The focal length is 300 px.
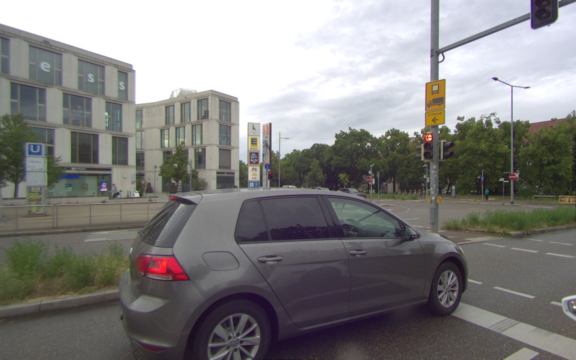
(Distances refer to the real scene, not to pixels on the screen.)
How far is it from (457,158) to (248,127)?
3462 cm

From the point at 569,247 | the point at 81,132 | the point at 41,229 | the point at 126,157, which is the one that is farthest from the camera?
the point at 126,157

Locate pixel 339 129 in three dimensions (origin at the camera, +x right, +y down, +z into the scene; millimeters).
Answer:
(10586, -11032, 63823)

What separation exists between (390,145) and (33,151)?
67848mm

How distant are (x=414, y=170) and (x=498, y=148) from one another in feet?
46.2

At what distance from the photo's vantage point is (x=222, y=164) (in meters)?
51.0

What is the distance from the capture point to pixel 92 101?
34.3m

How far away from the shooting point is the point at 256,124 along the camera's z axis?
3947cm

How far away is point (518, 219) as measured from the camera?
1035cm

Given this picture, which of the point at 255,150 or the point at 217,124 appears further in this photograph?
the point at 217,124

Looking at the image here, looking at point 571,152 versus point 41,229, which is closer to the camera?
point 41,229

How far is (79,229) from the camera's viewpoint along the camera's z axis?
36.4 ft

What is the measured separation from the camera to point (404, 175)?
5641 centimetres

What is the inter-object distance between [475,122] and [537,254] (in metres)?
49.9

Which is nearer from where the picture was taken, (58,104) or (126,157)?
(58,104)

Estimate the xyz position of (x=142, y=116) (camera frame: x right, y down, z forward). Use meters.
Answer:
(-28.18, -11.96, 56.37)

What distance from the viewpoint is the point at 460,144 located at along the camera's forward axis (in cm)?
5131

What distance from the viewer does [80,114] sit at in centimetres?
4149

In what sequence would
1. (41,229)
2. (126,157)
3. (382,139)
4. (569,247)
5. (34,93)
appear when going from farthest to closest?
1. (382,139)
2. (126,157)
3. (34,93)
4. (41,229)
5. (569,247)

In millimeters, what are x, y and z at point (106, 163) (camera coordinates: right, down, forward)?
(-22051, -2104, 35517)

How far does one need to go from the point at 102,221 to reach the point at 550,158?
180 feet

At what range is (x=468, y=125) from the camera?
58.0m

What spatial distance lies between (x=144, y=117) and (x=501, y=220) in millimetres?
59009
